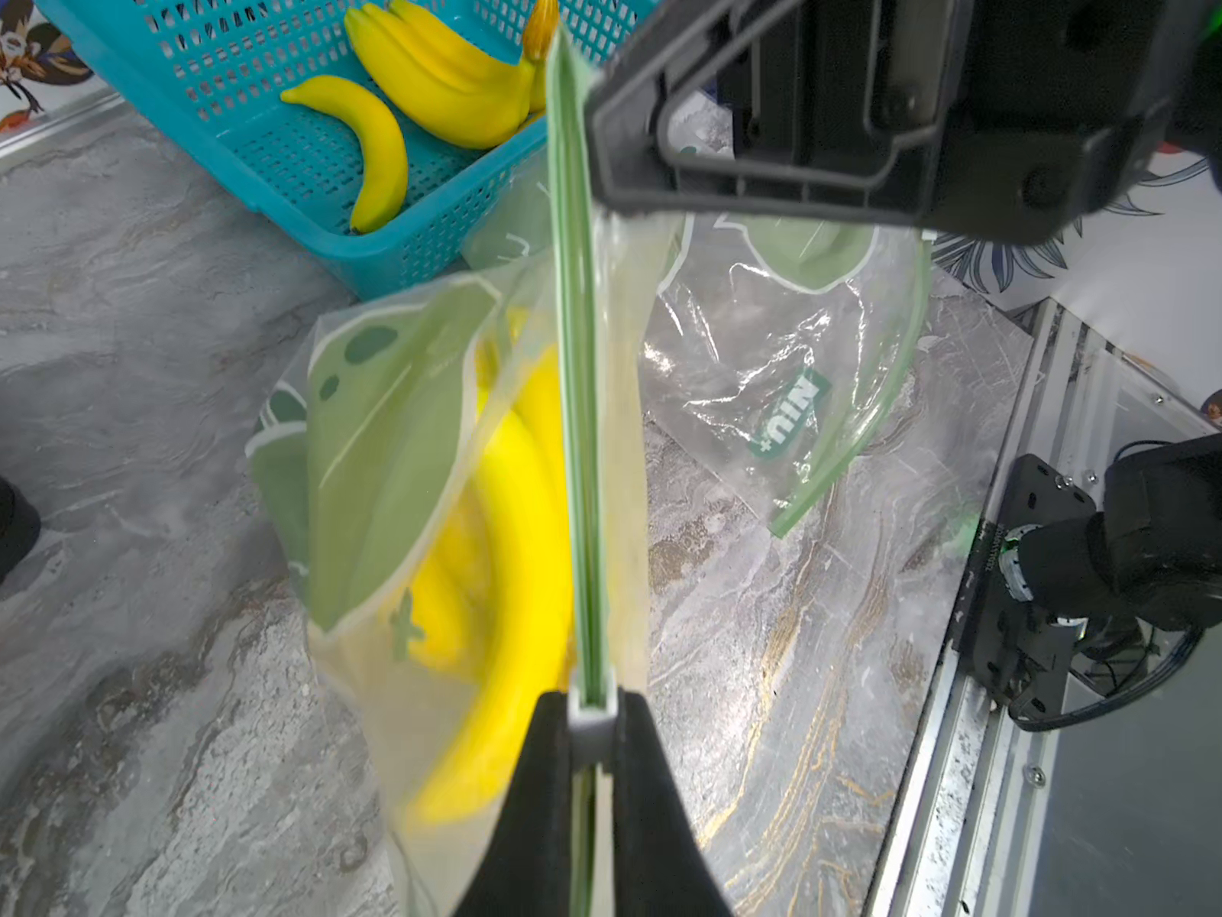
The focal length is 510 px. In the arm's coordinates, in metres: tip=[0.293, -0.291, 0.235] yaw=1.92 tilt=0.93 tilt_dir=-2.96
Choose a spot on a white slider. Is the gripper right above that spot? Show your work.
White slider: pixel (591, 723)
Going straight down, the gripper lands at: (597, 724)
Gap right in the image ≈ -0.003 m
Gap up in the image ≈ 0.000 m
Image right, in the arm's axes = (cos(yaw), sin(yaw)) = (cos(1.92), sin(1.92)) = (-0.342, 0.940)
Image up, in the arm's axes = (-sin(yaw), cos(yaw)) = (-0.940, -0.342)
Move = gap right × image right + gap up × image up = -0.003 × (-0.342, 0.940) + 0.000 × (-0.940, -0.342) = (0.001, -0.003) m
New position = tip + move = (0.293, -0.291) + (0.001, -0.003) = (0.294, -0.294) m
Distance to move = √(0.001² + (-0.003)²) = 0.003 m
Lined up (within 0.02 m)? 0.003 < 0.02, so yes
